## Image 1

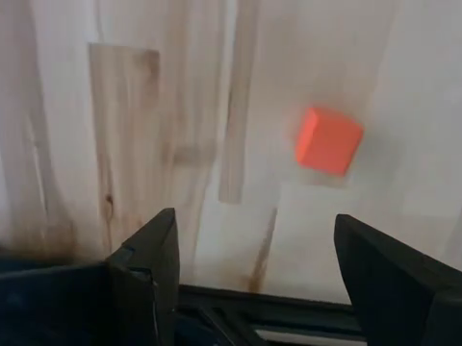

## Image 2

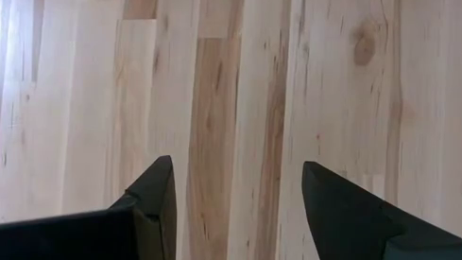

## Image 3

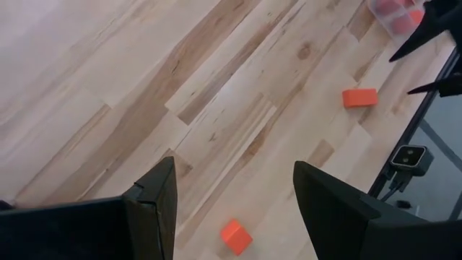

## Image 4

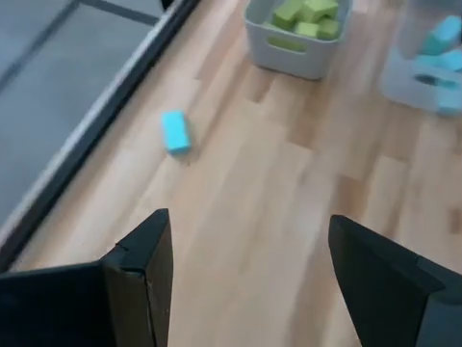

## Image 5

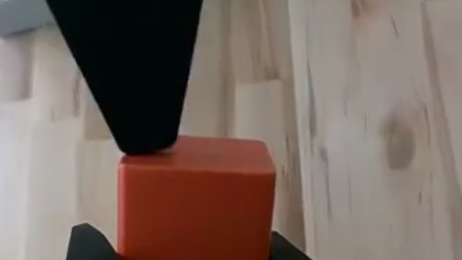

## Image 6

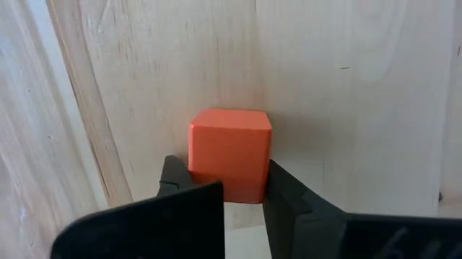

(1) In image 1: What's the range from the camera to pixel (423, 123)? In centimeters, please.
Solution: 18.9 centimeters, roughly.
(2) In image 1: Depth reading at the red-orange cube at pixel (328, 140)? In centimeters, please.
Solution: Close to 17.2 centimeters.
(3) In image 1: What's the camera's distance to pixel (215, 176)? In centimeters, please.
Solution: The camera is 21.8 centimeters from pixel (215, 176).
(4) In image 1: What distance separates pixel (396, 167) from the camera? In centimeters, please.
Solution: The depth is 20.2 centimeters.
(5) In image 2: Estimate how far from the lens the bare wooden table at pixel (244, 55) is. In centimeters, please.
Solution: It's roughly 28.2 centimeters from the lens.
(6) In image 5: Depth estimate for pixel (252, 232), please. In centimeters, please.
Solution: It's 8.5 centimeters away.
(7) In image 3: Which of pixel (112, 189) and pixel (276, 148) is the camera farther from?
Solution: I'd go with pixel (276, 148).
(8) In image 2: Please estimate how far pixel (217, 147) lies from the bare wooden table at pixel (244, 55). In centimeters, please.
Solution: It comes to 8.9 centimeters.
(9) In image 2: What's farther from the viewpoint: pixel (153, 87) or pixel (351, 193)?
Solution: Pixel (153, 87), it's more distant.
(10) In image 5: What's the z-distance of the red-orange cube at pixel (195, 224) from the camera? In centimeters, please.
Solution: Roughly 8.4 centimeters from the viewpoint.
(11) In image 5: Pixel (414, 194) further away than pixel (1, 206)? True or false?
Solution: false
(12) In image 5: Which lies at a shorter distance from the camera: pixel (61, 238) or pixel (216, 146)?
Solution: That would be pixel (216, 146).
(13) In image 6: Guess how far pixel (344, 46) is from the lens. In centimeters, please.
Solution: 10.2 centimeters or so.
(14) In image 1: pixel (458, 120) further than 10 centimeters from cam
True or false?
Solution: true
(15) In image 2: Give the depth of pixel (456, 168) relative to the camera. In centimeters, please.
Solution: About 24.3 centimeters.
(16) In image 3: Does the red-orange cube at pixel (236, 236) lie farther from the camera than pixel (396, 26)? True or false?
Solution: false
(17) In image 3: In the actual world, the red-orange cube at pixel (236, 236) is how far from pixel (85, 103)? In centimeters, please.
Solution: They're about 26.2 centimeters apart.
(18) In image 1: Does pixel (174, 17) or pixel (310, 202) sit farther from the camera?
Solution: Pixel (310, 202) is more distant.
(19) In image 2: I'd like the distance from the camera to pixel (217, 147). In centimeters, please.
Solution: Close to 28.5 centimeters.
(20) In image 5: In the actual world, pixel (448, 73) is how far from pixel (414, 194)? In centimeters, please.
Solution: roughly 8.3 centimeters
